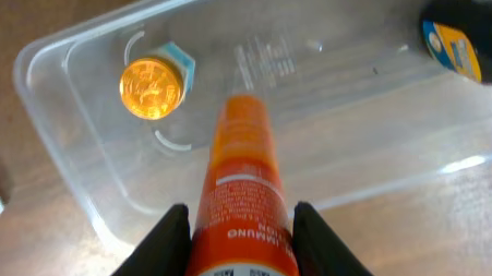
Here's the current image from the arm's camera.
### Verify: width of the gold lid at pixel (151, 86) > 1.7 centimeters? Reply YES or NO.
YES.

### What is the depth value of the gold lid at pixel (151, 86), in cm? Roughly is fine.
Approximately 22 centimeters.

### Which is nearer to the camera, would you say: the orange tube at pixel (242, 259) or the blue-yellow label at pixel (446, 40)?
The orange tube.

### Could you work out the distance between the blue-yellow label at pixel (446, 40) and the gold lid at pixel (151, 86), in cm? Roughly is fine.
Approximately 19 centimeters.

